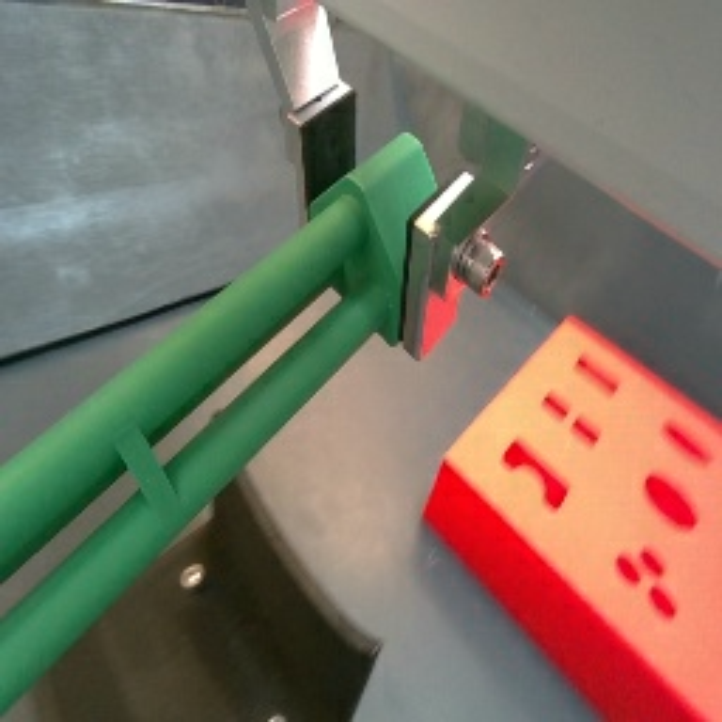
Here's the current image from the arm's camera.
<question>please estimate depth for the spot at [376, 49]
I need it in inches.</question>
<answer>23.0</answer>
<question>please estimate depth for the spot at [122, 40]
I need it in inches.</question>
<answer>15.2</answer>
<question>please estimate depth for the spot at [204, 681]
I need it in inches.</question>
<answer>8.5</answer>
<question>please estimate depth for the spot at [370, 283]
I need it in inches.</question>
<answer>4.8</answer>
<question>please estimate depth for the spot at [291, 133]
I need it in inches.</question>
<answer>5.2</answer>
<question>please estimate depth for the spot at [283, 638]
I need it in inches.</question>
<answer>9.1</answer>
